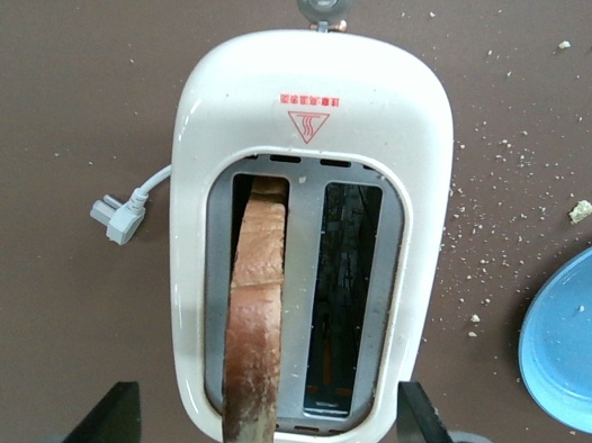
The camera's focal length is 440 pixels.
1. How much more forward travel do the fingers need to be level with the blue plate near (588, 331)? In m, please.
0.207 m
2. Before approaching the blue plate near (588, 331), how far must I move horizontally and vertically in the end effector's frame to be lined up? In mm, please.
261 mm to the right, 47 mm down
